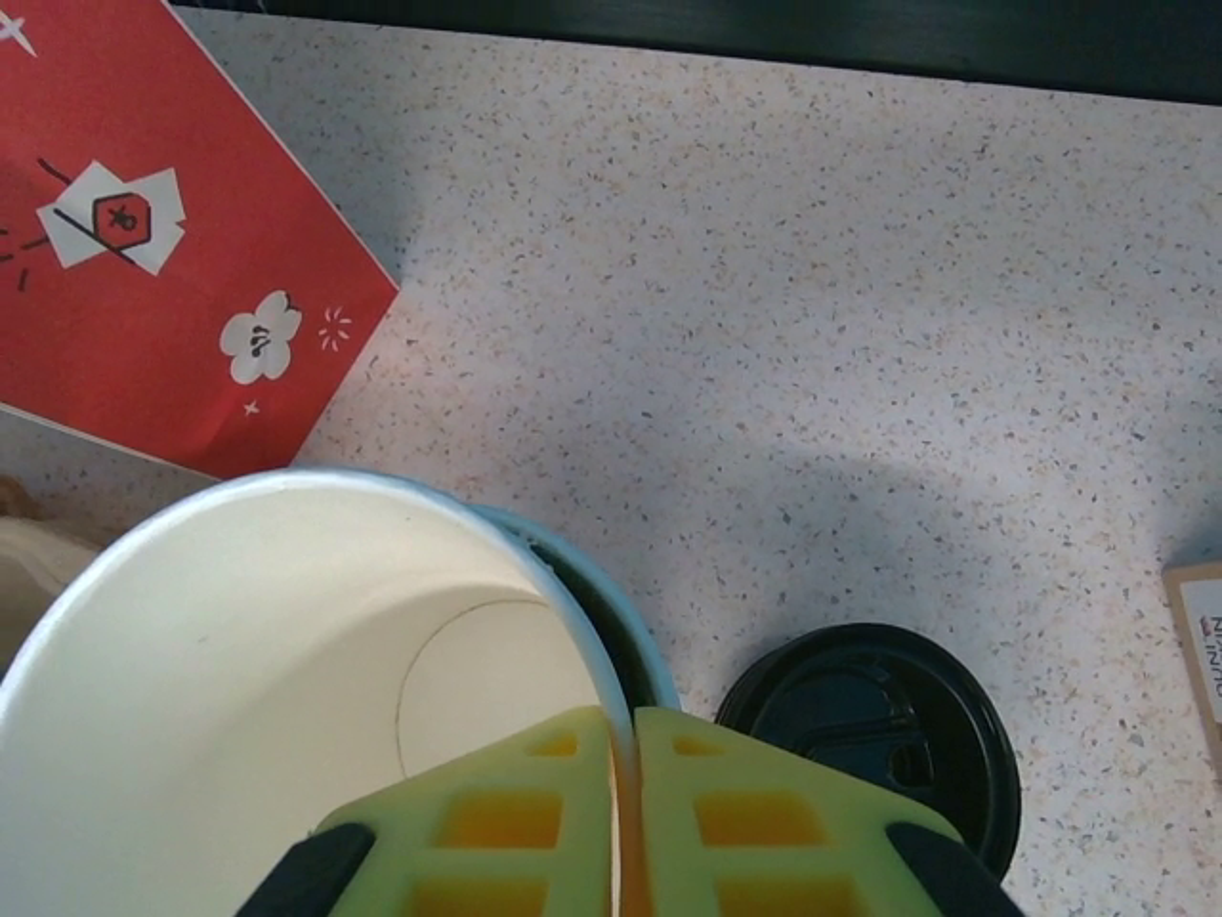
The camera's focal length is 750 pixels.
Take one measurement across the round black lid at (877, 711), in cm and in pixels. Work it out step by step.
Physical size ≈ 8.1 cm
Edge pixels: (772, 653), (1019, 790)
Size in pixels = sqrt((1019 - 772)^2 + (790 - 653)^2) = 282 px
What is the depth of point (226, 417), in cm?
27.1
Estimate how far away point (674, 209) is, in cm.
33.9
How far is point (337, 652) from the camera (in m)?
0.149
